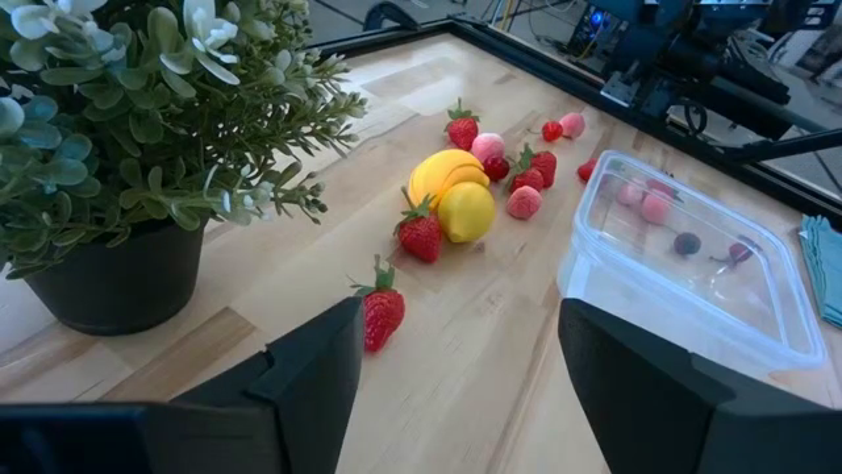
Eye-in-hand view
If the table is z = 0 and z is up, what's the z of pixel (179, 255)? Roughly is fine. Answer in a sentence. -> Its height is 0.03 m.
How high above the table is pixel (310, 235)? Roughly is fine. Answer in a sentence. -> Its height is 0.00 m.
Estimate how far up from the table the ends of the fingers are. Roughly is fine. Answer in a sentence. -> I'd estimate 0.12 m.
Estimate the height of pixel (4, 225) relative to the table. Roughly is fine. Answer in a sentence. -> It's 0.07 m up.
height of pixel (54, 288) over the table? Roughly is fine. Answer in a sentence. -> Its height is 0.02 m.
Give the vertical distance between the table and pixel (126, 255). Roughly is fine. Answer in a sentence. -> Its height is 0.04 m.
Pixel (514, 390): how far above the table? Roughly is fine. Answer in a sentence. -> Its height is 0.00 m.
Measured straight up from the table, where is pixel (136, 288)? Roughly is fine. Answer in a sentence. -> It's 0.02 m up.
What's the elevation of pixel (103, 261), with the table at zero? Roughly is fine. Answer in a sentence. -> Its height is 0.04 m.
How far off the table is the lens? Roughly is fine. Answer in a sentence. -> The camera is at 0.20 m.
